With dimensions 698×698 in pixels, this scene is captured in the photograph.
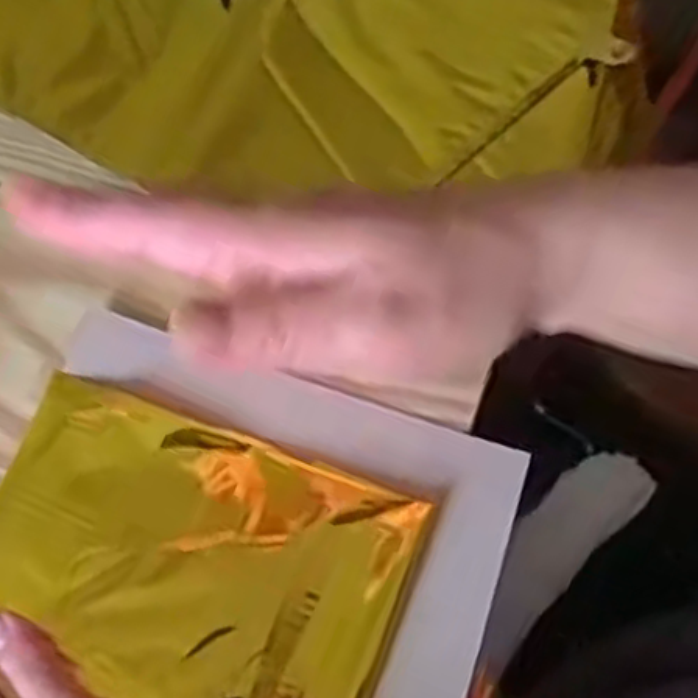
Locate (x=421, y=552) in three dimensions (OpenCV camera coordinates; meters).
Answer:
(0.023, 0.068, 0.341)

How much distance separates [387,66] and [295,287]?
7.94 inches

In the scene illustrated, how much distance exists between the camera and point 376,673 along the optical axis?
0.327 meters

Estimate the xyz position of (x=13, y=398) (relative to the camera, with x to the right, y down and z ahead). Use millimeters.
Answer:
(-119, 18, 351)

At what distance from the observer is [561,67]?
0.443 meters

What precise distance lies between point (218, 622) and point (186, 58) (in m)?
0.232

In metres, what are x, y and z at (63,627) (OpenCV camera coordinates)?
(-0.091, 0.089, 0.314)

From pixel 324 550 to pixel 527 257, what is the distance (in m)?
0.120

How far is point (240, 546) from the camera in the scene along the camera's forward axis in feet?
1.091

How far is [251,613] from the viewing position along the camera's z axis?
0.327m

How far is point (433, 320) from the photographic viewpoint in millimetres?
268

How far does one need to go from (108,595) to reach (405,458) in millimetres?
110

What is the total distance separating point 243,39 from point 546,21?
130 mm

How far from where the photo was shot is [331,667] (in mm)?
325

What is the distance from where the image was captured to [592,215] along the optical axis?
0.961ft

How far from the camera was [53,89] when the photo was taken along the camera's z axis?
413mm

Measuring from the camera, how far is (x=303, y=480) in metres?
0.344

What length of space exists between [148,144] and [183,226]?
0.134m
